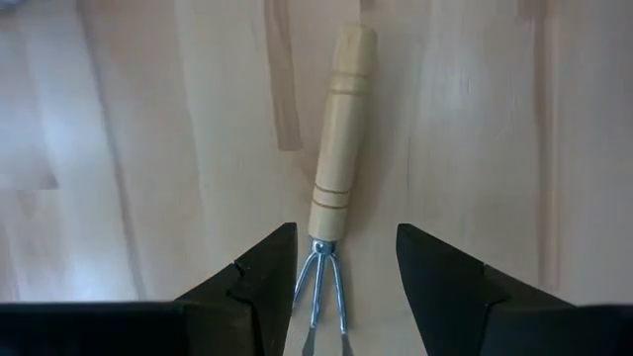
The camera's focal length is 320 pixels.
Quick one: lateral offset from the jaws to the tines at (317, 292)? Answer: The off-center distance of the tines at (317, 292) from the gripper centerline is 0.011 metres left.
In your own frame, how far and which ways do you need to move to touch the rake at (340, 148)? Answer: For the tool tip to get to the rake at (340, 148), move it 0.001 metres left, 0.022 metres up and 0.035 metres forward.
How far in front of the end effector tip, along its axis, is the tines at (317, 292)? Answer: The approach depth from the fingertips to the tines at (317, 292) is about 0.036 metres.
In the picture from the camera on the wrist, what's the up/down difference between the tines at (317, 292) and the gripper's direction line? Answer: In the wrist camera image, the vertical offset of the tines at (317, 292) from the gripper's pointing line is 0.053 metres down.
